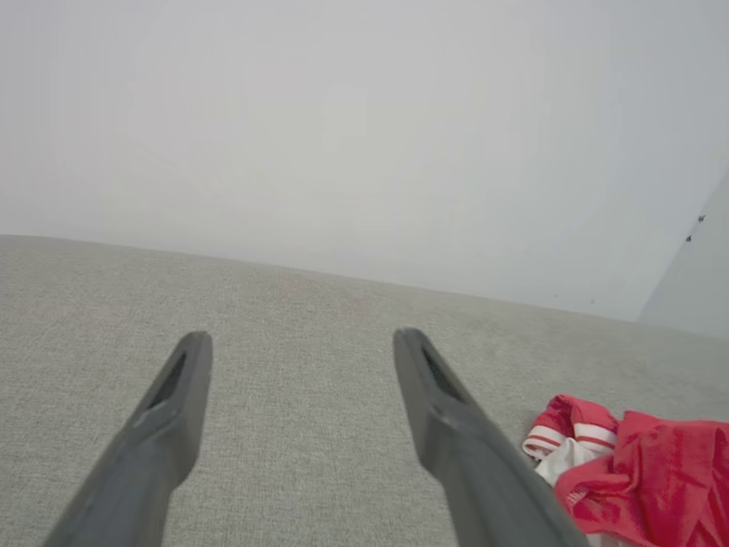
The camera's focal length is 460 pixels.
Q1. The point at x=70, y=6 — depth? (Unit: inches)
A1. roughly 19.7 in

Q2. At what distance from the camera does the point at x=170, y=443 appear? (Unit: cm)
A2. roughly 7.0 cm

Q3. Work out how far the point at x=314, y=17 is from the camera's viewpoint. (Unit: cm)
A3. roughly 56.5 cm

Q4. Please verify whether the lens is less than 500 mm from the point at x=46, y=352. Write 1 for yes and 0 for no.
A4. 1

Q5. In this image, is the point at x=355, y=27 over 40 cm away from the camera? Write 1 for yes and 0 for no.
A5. 1

